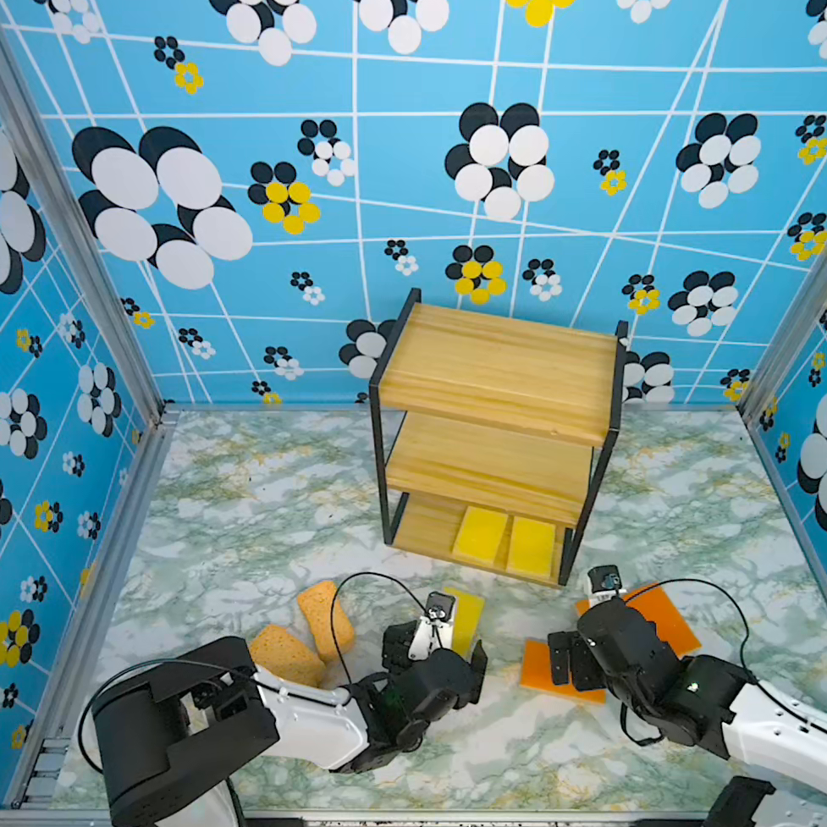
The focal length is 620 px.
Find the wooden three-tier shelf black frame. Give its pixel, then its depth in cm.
(473, 410), 75.5 cm
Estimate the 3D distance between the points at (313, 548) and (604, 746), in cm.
52.4
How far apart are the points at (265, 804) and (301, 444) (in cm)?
60.7
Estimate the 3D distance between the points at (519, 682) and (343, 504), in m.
0.413
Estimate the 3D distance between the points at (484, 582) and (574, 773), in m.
0.294
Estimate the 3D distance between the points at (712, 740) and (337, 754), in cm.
35.4
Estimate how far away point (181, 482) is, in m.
1.120
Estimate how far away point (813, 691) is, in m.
0.878
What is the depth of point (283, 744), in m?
0.533
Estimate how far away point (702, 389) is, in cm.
122.9
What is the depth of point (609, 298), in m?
1.086
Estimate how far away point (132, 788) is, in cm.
43.7
